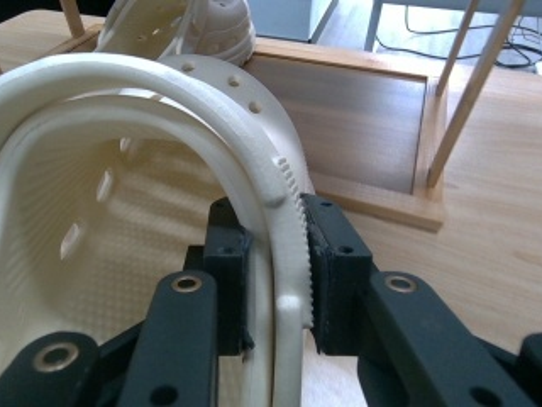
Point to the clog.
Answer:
(92,211)

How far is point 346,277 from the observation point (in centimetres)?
7.7

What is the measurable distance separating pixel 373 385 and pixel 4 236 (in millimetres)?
103

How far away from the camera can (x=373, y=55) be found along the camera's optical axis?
432 mm

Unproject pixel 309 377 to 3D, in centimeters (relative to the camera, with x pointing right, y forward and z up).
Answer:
(1.9, 19.3, -9.0)

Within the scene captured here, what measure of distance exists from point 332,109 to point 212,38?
14.6cm

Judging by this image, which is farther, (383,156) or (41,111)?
(383,156)

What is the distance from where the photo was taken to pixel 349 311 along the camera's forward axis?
7.9cm

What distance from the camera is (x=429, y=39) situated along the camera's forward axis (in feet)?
6.07

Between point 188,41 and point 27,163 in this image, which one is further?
point 188,41

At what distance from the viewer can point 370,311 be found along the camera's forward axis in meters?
0.07

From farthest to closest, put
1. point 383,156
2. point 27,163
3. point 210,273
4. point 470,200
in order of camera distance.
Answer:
1. point 383,156
2. point 470,200
3. point 27,163
4. point 210,273

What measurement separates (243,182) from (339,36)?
6.565ft

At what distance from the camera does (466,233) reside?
26.1cm

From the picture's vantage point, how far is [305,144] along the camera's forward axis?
318mm

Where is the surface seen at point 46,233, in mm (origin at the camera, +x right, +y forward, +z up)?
(-87, 136, -12)

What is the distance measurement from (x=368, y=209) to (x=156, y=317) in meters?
0.23

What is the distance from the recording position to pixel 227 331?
0.08m
